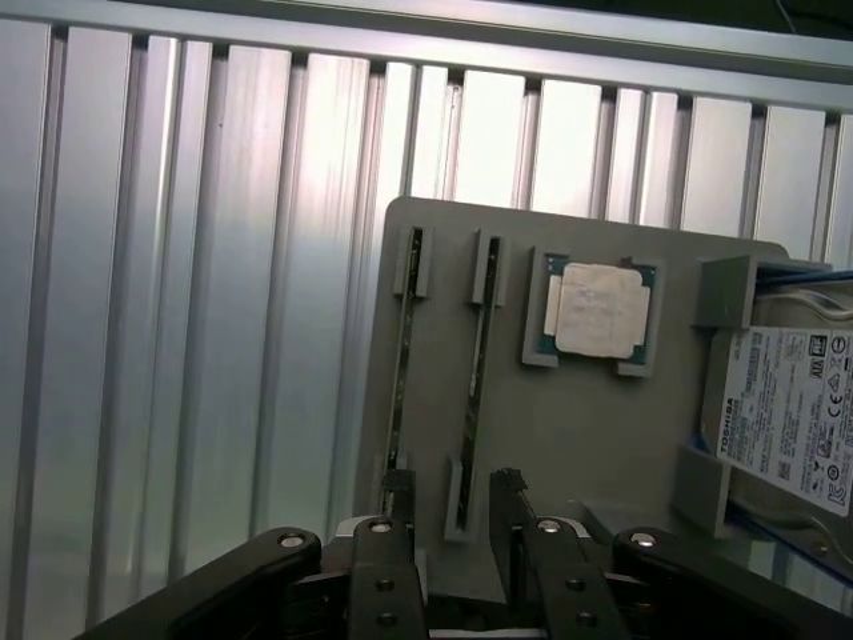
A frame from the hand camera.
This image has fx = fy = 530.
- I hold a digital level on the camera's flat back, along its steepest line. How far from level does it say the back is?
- 2 deg
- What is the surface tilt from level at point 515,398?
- 1 deg
